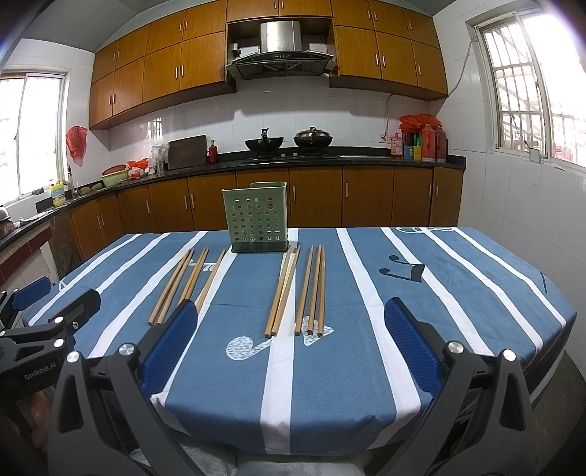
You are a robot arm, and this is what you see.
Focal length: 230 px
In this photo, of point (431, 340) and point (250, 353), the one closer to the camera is point (431, 340).
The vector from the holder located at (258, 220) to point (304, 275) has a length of 159 millimeters.
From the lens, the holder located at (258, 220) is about 478 millimeters away.
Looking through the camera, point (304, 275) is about 406 millimeters away.
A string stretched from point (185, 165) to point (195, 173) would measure 604 millimeters.
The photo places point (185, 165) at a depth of 1967 millimeters.
